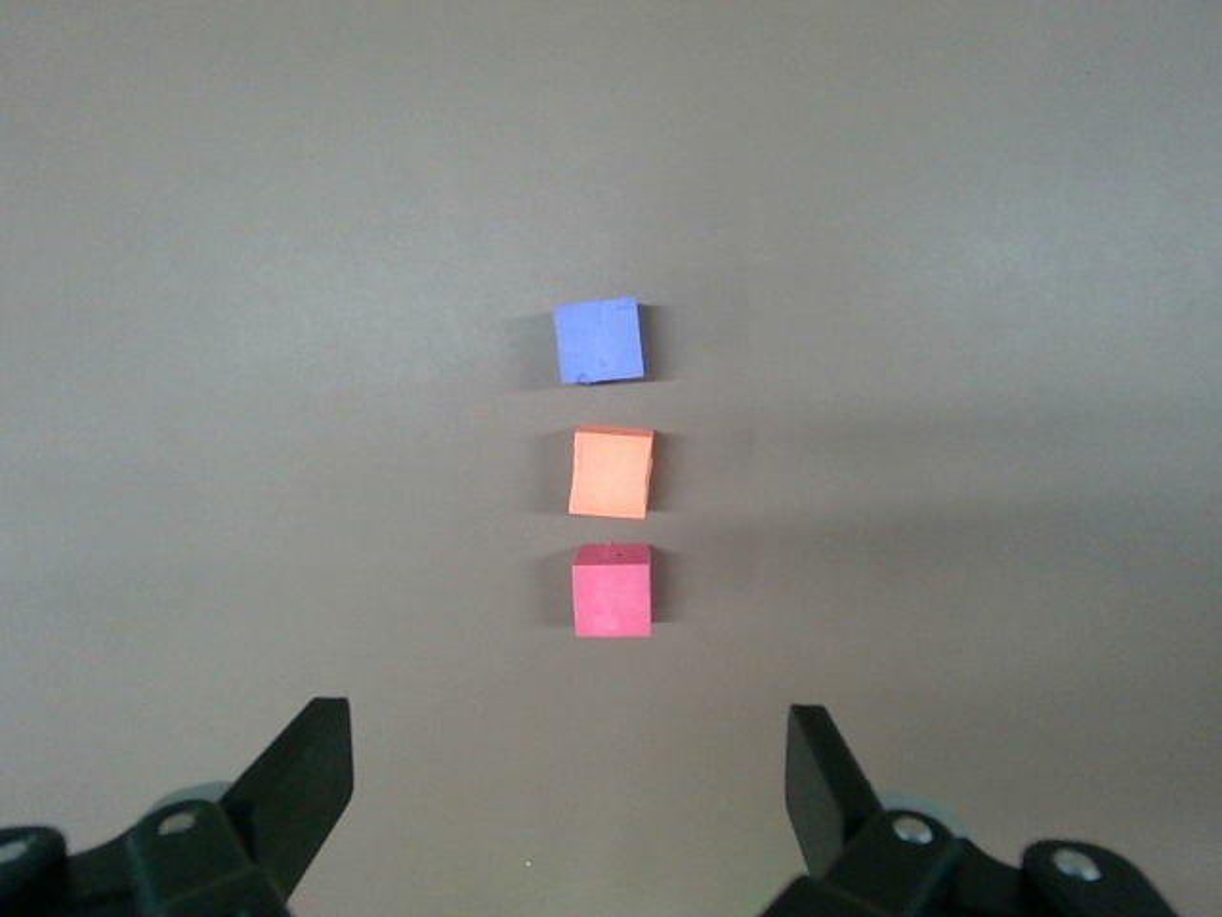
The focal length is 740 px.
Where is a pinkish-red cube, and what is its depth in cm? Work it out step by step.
Position in the image: (613, 606)
Endpoints: (573, 591), (650, 591)
Size in the image = 650 - 573 = 77 px
Physical size: about 6.0 cm
Depth = focal length * physical size / size in the image = 740 * 6.0 / 77 = 57.7 cm
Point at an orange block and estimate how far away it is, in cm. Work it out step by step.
Position in the image: (613, 457)
Endpoints: (608, 517), (615, 429)
Size in the image = sqrt((615 - 608)^2 + (517 - 429)^2) = 88 px
Physical size: about 6.7 cm
Depth = focal length * physical size / size in the image = 740 * 6.7 / 88 = 56.3 cm
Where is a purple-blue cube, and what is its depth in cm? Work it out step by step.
Position in the image: (596, 333)
Endpoints: (558, 345), (640, 337)
Size in the image = sqrt((640 - 558)^2 + (345 - 337)^2) = 82 px
Physical size: about 6.1 cm
Depth = focal length * physical size / size in the image = 740 * 6.1 / 82 = 55.0 cm
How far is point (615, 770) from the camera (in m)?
0.666
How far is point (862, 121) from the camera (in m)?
0.571
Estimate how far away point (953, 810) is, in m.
0.655
